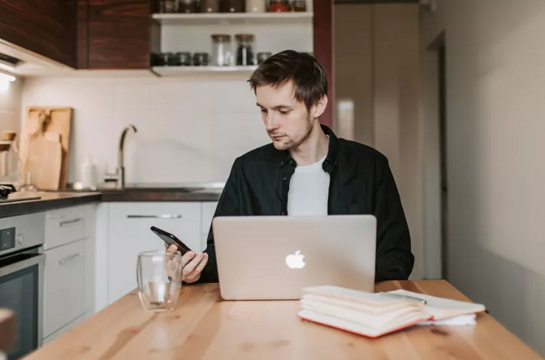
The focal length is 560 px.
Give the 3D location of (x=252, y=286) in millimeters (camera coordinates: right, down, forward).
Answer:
(-42, 229, 1196)

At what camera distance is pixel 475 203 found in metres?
3.17

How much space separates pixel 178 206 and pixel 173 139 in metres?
0.67

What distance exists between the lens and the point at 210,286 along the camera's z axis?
4.55 feet

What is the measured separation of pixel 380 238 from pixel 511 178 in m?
1.09

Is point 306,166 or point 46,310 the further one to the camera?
point 46,310

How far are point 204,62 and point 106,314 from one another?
2.40 meters

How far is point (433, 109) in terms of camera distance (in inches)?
186

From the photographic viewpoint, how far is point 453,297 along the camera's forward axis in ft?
4.14

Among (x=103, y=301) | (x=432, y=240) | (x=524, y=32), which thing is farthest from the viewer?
(x=432, y=240)

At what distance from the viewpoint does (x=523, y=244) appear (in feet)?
8.00

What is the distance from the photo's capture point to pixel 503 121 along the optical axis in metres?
2.66

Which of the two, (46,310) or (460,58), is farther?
(460,58)

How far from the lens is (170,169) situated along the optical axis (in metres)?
3.47

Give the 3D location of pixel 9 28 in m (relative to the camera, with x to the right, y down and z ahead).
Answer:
(-1.20, -0.69, 2.55)

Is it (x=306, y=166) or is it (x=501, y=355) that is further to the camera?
(x=306, y=166)

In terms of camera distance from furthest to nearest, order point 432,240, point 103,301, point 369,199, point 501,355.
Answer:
point 432,240 → point 103,301 → point 369,199 → point 501,355

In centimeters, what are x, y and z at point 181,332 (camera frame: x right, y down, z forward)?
(-16, 27, 99)

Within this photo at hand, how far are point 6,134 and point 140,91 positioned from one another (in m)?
0.91

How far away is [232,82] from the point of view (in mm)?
3459

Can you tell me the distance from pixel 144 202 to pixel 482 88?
6.24 ft

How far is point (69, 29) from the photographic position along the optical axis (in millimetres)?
3186

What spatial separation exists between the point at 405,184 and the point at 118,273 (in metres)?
2.94
